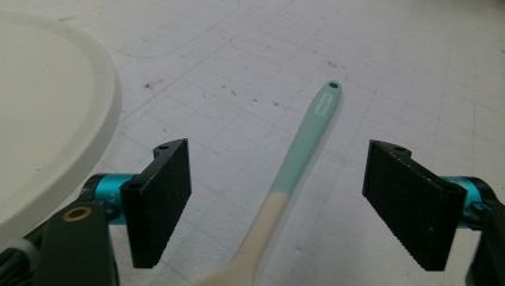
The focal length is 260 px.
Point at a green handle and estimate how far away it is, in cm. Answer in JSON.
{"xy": [318, 117], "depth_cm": 17.1}
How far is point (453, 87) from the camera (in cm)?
21.5
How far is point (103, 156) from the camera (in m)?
0.14
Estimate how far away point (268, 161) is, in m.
0.15
